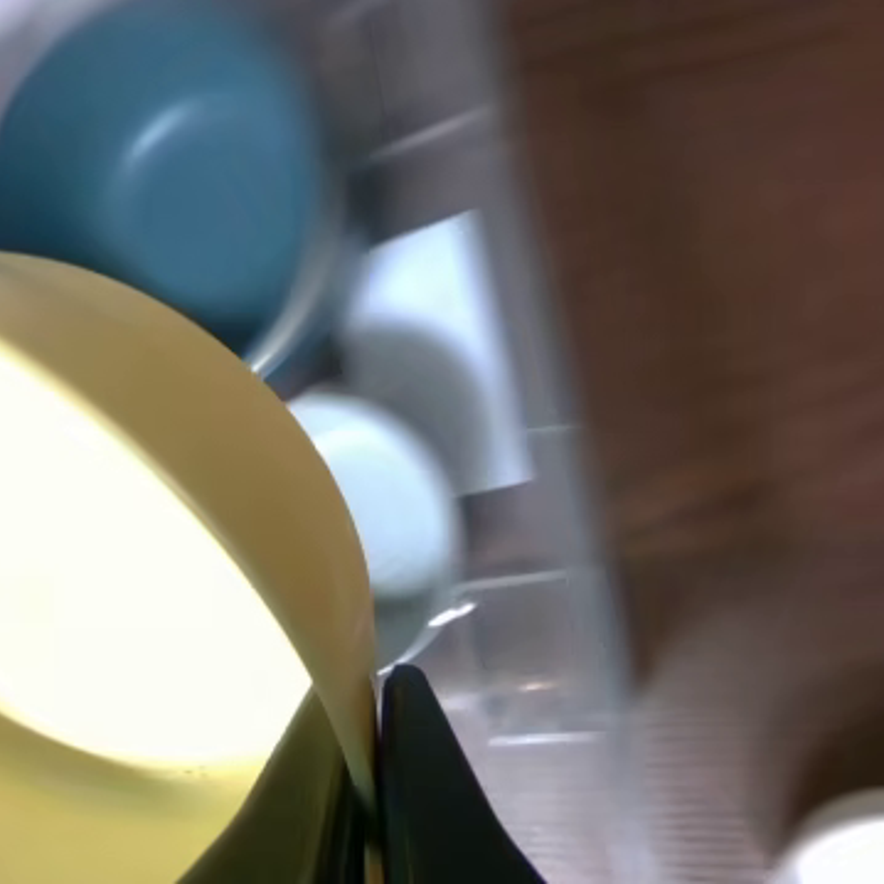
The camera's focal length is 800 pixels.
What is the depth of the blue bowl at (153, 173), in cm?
34.4
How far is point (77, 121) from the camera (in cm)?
35.8
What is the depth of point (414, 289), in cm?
37.4
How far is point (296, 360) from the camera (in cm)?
40.1
